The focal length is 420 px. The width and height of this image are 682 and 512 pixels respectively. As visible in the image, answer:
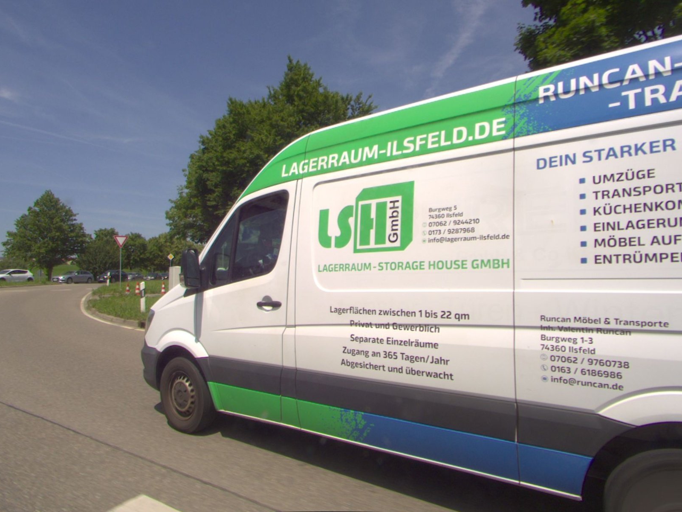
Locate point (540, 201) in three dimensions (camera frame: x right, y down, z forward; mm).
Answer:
(1083, -282, 2313)

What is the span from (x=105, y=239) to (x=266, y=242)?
243ft

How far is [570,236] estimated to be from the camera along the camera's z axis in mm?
2201

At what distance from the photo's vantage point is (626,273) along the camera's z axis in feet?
6.78

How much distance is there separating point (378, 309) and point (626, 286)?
1.33 m

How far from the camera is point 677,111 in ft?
6.76

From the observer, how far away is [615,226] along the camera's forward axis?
2.11 metres

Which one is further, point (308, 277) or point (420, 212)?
point (308, 277)

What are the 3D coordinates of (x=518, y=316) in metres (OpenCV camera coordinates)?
(0.96, 0.32, 2.29)

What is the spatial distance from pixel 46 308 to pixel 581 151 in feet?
61.2

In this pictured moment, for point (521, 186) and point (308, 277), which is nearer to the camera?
point (521, 186)

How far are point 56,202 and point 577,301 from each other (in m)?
61.0

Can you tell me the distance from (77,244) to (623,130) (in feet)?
212

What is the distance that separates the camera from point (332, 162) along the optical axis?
3.10 meters

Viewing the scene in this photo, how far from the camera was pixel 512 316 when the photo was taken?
231 centimetres

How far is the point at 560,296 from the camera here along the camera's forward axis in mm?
2198

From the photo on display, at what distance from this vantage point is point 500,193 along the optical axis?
2439 mm

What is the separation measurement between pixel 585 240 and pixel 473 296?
0.62 m

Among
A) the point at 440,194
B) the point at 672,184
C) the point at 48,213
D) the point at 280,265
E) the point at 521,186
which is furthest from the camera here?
the point at 48,213

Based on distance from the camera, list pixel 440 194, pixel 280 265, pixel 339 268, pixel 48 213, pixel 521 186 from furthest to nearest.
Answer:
pixel 48 213 → pixel 280 265 → pixel 339 268 → pixel 440 194 → pixel 521 186

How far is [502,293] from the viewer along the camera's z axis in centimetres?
235

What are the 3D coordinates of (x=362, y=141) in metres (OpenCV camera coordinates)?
(0.15, -0.78, 3.00)

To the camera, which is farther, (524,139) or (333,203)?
(333,203)
